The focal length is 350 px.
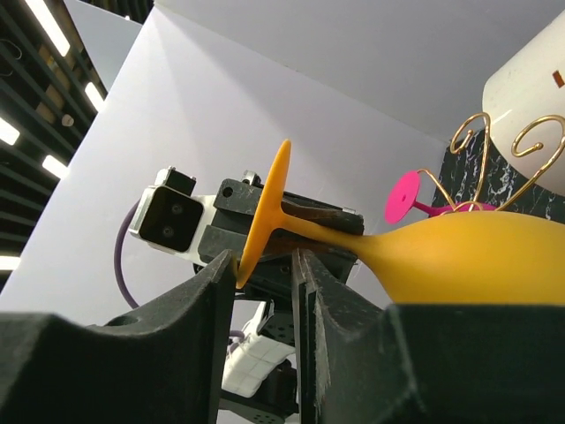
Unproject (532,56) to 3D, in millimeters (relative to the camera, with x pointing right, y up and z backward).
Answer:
(329, 210, -452)

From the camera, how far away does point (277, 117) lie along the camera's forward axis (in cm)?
97.6

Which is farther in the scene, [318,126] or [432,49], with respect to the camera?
[318,126]

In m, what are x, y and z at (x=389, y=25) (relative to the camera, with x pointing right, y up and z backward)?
(0.236, 0.421, -0.762)

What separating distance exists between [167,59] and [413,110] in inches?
27.60

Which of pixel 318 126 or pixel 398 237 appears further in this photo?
pixel 318 126

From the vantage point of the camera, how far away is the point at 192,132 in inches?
36.25

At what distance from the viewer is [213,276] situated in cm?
10.4

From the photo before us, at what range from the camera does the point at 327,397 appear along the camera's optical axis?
69 mm

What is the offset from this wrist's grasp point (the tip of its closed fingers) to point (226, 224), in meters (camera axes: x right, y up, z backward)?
(-0.031, 0.010, -0.090)

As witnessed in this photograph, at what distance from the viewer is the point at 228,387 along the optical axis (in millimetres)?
482

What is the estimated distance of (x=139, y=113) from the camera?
898mm

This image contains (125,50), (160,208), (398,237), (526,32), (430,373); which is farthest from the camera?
(125,50)

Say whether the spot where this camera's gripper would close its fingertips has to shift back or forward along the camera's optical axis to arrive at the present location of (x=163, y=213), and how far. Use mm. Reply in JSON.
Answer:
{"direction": "forward", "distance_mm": 101}

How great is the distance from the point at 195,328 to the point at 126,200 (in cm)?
88.2

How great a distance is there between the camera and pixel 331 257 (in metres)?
0.168

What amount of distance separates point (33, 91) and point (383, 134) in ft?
8.226

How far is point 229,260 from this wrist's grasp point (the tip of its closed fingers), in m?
0.027

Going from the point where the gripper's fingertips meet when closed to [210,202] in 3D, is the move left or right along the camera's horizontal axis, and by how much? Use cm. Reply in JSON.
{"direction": "left", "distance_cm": 4.8}

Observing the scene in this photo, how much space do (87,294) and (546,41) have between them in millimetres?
978

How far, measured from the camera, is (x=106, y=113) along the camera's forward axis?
2.888 feet

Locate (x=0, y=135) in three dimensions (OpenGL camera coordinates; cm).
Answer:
(-177.0, 49.9, -214.9)

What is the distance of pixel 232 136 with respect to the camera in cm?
94.3

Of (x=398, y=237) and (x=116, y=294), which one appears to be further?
(x=116, y=294)

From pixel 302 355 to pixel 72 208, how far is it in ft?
2.955

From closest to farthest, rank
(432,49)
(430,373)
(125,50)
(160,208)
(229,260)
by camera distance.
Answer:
1. (430,373)
2. (229,260)
3. (160,208)
4. (432,49)
5. (125,50)

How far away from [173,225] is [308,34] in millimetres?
780
